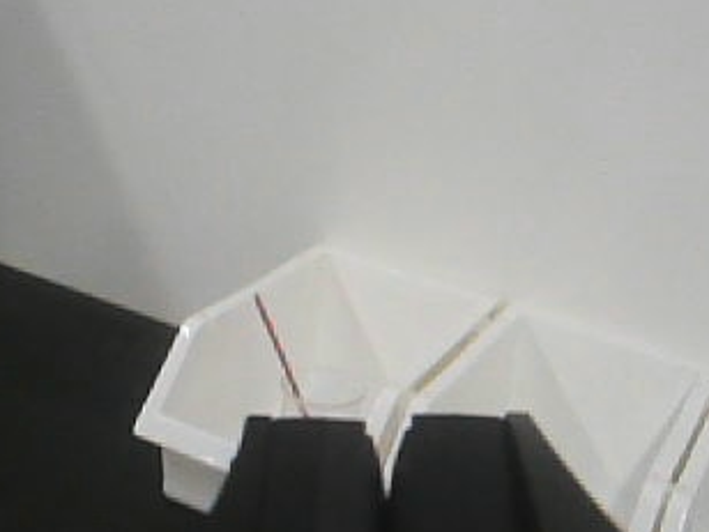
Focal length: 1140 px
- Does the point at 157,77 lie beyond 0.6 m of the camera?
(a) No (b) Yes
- b
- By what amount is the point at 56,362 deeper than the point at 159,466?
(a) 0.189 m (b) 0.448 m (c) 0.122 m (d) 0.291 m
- c
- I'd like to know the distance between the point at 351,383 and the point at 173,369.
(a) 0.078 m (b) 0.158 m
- b
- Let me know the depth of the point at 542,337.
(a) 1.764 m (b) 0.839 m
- b
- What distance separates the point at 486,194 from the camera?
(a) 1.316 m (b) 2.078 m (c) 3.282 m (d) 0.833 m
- d
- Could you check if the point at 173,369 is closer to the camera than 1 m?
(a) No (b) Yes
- b
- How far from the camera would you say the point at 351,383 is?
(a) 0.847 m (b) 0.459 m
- a
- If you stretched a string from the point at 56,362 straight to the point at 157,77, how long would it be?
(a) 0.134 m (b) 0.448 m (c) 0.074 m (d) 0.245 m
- d
